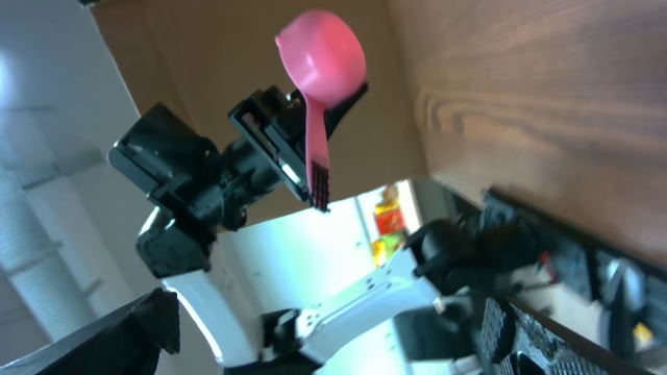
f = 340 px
Looking through the camera, point <267, 152> is about 0.286 metres away.
From the viewpoint of this photo, point <281, 147> is 0.278 metres away.
Judging by eye, point <96, 277> is 2.279 metres from the camera.
In this image, the depth of point <446, 27> is roughly 0.530 metres.
Comparing point <394, 97> with point <31, 210>, the object at greater depth is point <31, 210>.
